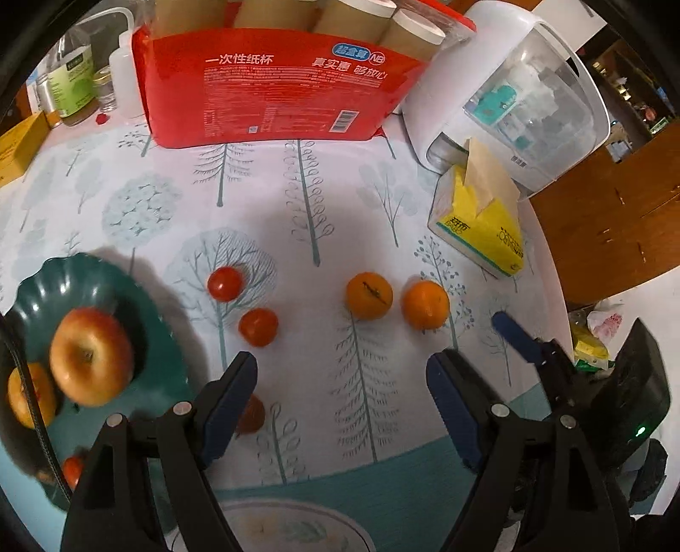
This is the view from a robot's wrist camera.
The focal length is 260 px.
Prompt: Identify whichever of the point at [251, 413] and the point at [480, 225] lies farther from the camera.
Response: The point at [480, 225], I'd say.

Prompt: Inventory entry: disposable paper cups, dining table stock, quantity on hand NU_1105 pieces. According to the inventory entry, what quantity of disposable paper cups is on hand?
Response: NU_1105 pieces

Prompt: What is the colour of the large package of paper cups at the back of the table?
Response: Red

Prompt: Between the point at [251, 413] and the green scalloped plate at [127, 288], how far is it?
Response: I get 0.128 metres.

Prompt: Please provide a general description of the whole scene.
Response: A gripper with two dark fingers is positioned above a table covered with a pale cloth printed with trees and plants. Several small red and orange fruits lie on the cloth, and a plate on the left holds larger fruit. A red package of paper cups, a yellow tissue box and a white appliance with a clear section stand towards the back of the table.

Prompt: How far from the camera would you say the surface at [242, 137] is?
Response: Roughly 0.233 metres from the viewpoint.

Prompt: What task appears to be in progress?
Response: Apparently picking up or sorting fruit

